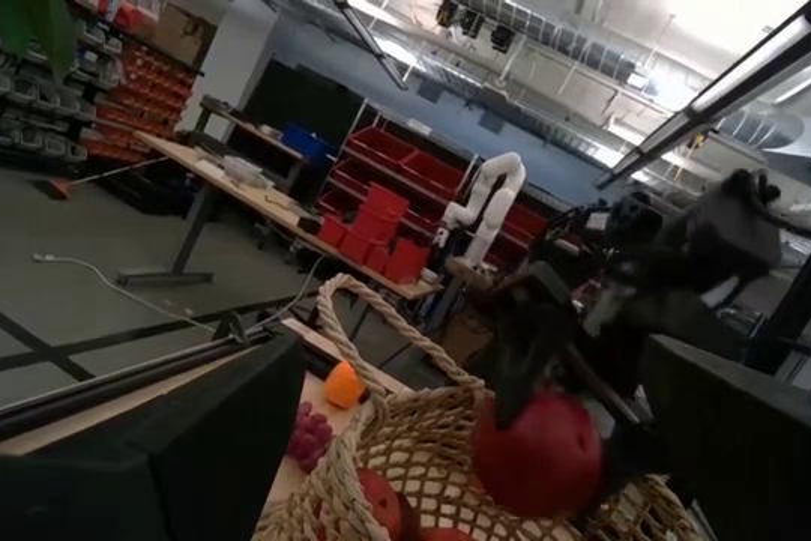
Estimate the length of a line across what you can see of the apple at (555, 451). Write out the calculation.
Real size ≈ 7.9 cm
Edge pixels: (474, 463), (599, 446)
Apparent size = √((599 − 474)² + (463 − 446)²) = 126 px
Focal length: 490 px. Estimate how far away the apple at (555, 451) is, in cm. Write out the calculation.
Distance = focal length × real size ÷ apparent size = 490 × 7.9 ÷ 126 = 30.7 cm
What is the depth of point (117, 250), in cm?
326.2
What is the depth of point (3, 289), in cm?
226.4
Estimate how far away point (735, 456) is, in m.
0.078
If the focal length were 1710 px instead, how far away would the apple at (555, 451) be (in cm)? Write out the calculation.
Distance = focal length × real size ÷ apparent size = 1710 × 7.9 ÷ 126 = 107.2 cm
